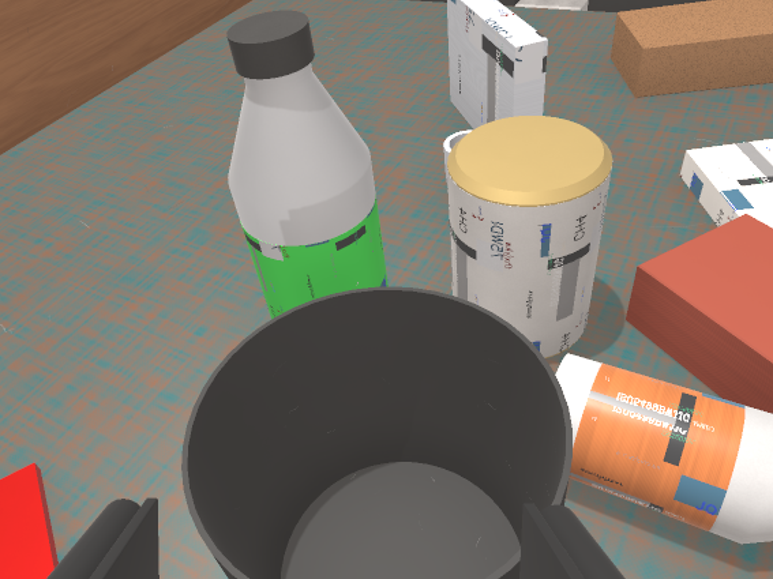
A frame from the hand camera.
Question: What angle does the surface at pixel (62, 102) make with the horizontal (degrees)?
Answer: 90°.

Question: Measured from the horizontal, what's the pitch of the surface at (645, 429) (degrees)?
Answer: 28°.

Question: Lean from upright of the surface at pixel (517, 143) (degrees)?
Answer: 90°.

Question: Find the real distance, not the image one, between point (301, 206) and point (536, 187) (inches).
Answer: 4.0 inches.

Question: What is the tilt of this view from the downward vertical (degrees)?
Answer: 47°.

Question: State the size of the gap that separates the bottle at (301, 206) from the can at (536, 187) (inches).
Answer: 1.5 inches.

